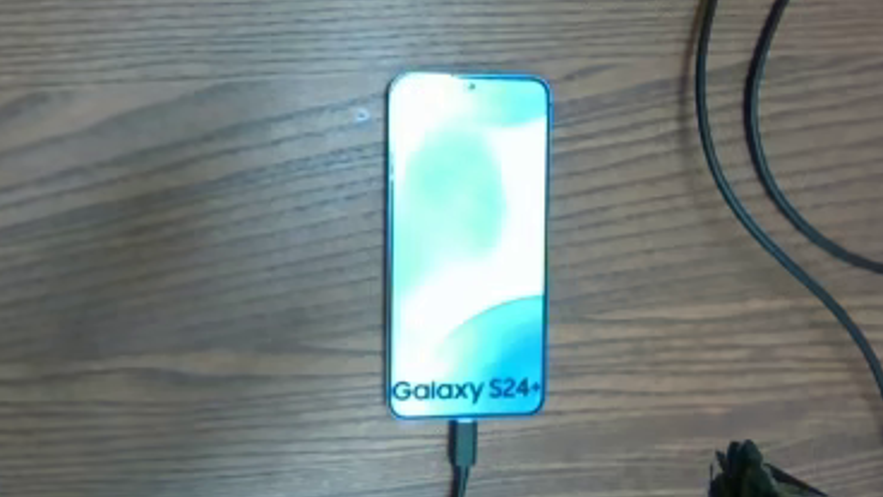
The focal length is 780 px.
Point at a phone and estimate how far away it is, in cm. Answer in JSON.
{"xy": [469, 121], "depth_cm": 35.6}
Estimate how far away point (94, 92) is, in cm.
34.2
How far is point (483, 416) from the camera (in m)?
0.364
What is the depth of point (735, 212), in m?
0.369
